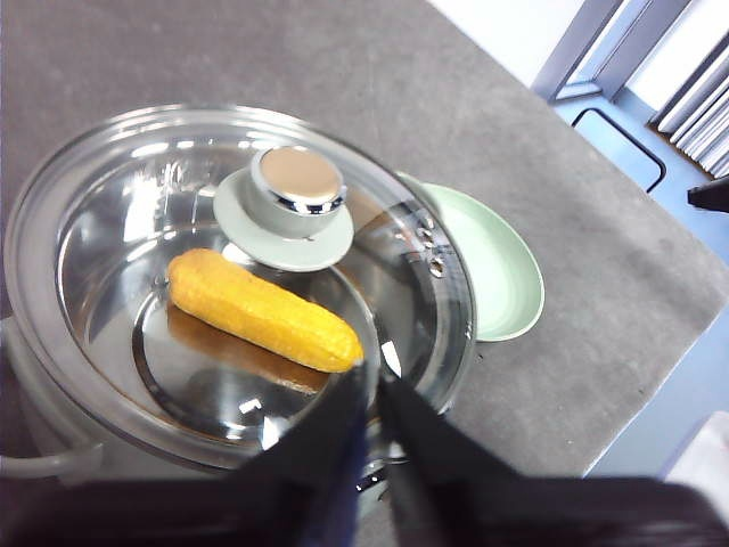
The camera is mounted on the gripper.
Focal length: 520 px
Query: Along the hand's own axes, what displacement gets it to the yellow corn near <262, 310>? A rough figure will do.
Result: left by 7 centimeters; down by 6 centimeters; forward by 17 centimeters
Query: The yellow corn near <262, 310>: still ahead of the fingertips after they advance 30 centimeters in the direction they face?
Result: nope
